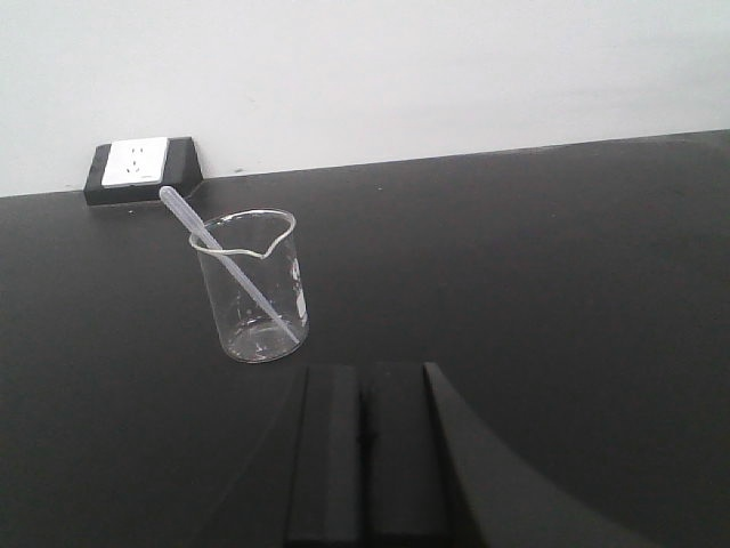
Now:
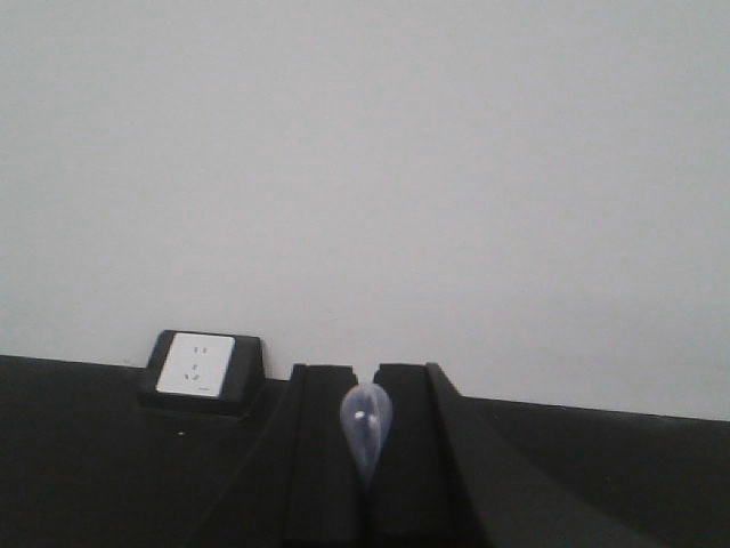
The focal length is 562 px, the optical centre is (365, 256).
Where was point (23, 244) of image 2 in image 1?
out of view
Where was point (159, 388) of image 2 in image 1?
[104, 183]
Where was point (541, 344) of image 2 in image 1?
[435, 96]
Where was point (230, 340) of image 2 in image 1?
[164, 140]
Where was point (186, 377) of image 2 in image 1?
[128, 171]
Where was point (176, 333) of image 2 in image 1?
[112, 143]
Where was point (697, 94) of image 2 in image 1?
out of view
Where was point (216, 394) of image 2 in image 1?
[157, 178]
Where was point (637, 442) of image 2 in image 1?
[520, 157]
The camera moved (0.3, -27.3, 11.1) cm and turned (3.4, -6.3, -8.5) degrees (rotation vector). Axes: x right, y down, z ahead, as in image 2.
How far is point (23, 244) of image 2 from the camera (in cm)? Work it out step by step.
Match in image 1: out of view, so can't triangulate
Depth by eye: about 79.7 cm
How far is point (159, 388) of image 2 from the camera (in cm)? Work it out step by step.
Match in image 1: (104, 183)
Lens distortion: small
Corrected for the turn = (104, 183) rotated by (-3.4, 6.3, 8.5) degrees = (188, 188)
Shift in y = 188 - 388 = -200 px
Pixels from centre = 188 - 256 = -68 px
Depth = (focal length * move down - pixels from centre * move ahead) / shift = (562 * (-27.3) - (-68) * 11.1) / (-200) = (-15342.6 - (-754.8)) / (-200) = -14587.8 / (-200) = 72.9 cm
